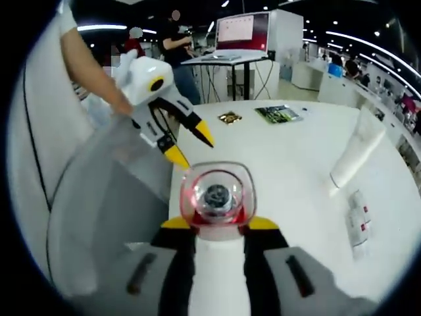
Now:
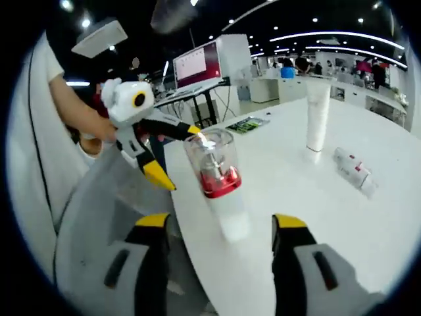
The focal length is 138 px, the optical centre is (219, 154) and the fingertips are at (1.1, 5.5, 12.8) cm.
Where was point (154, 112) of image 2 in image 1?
[171, 93]
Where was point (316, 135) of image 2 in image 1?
[345, 168]
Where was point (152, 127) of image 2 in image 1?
[167, 108]
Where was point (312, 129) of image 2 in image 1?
[344, 160]
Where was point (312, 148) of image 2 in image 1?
[334, 180]
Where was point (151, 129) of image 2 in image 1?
[166, 108]
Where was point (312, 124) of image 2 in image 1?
[347, 155]
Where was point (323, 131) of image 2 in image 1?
[354, 170]
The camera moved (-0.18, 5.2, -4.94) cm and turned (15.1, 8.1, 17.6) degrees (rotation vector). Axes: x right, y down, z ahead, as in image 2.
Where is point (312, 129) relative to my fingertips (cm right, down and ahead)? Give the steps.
Same point in image 1: (344, 160)
Lens distortion: too large to triangulate
Depth by eye ~ 25.1 cm
Right of the camera ~ 20.3 cm
Down from the camera ~ -5.5 cm
Offset = (right, down, depth) - fingertips = (20.3, -5.5, 25.1) - (1.1, 5.5, 12.8) = (19.2, -11.0, 12.3) cm
Between the fingers? no
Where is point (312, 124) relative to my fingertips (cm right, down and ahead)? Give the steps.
Same point in image 1: (347, 155)
Lens distortion: too large to triangulate
Depth by eye ~ 24.6 cm
Right of the camera ~ 20.0 cm
Down from the camera ~ -6.4 cm
Offset = (right, down, depth) - fingertips = (20.0, -6.4, 24.6) - (1.1, 5.5, 12.8) = (18.9, -11.9, 11.8) cm
Between the fingers? no
